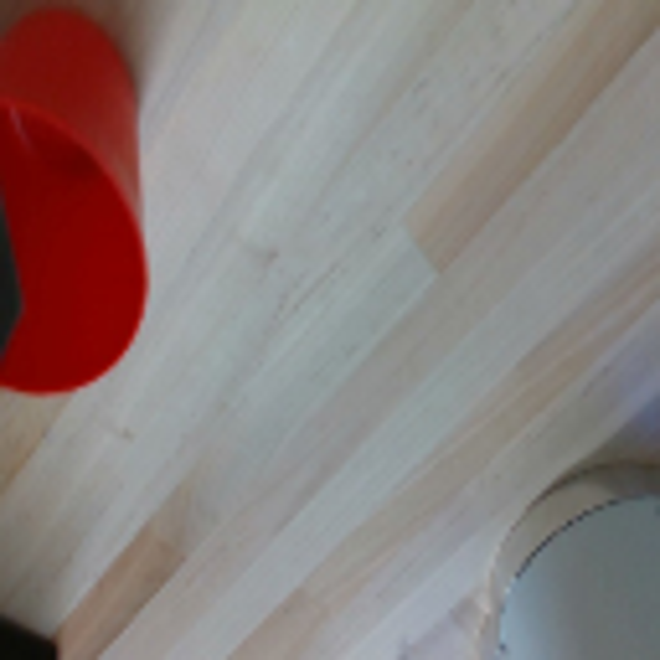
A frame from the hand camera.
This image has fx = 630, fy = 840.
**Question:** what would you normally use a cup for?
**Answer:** It's normally used for holding drinks.

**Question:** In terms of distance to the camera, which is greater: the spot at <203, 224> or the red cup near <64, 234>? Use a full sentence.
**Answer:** Between the spot at <203, 224> and the red cup near <64, 234>, the one lying at greater depth is the spot at <203, 224>.

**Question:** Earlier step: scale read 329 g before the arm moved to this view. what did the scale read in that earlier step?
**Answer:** 329 g

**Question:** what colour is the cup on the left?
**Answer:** The cup is bright red.

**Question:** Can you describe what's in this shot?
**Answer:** A blurry view of a pale wood-plank surface with a red cup at the left edge, a round pale object with a light rim at the lower right, and bits of something dark at the left edge and bottom-left corner.

